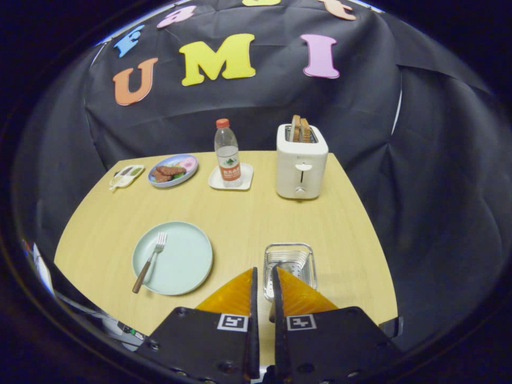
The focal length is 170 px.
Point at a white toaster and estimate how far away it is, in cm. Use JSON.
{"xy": [302, 156], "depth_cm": 35.9}
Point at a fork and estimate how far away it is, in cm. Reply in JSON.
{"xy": [159, 246], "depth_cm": 34.1}
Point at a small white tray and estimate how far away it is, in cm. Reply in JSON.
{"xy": [216, 183], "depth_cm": 52.9}
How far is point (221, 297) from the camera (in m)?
0.087
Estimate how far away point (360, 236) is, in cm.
37.0
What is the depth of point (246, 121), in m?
0.705
